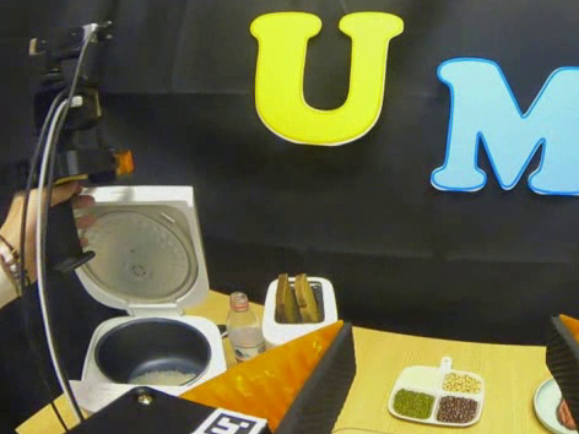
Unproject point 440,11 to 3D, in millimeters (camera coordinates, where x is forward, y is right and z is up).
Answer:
(638, 270, 461)

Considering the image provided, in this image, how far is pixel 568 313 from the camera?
0.71 metres

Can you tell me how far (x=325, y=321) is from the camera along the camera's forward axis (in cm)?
63.3

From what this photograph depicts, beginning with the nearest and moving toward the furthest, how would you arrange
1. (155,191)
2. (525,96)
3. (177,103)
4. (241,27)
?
(155,191) < (525,96) < (241,27) < (177,103)

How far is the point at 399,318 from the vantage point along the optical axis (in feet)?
2.88

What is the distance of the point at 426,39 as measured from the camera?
66.7 cm

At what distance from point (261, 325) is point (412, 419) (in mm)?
302

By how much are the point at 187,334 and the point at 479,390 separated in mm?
508

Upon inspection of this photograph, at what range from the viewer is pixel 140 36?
883 millimetres

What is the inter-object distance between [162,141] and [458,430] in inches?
36.27

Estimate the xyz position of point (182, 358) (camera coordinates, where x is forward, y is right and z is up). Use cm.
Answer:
(64.7, -21.4, -28.1)

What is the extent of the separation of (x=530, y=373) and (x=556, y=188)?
1.436ft

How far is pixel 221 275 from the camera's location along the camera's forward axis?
39.93 inches

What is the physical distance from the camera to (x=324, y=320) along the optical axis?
63.8cm

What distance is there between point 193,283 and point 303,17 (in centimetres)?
61.8

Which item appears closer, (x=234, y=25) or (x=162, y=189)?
(x=162, y=189)

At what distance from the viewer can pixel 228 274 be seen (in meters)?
1.00

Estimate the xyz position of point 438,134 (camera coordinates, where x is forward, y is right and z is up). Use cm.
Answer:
(71.6, 28.8, 18.4)

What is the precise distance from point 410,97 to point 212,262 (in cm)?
66.1

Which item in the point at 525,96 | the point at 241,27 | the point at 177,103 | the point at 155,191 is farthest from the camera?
the point at 177,103

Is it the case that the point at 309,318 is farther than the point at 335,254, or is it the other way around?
the point at 335,254

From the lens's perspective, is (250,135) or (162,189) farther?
(250,135)

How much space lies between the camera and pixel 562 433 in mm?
431
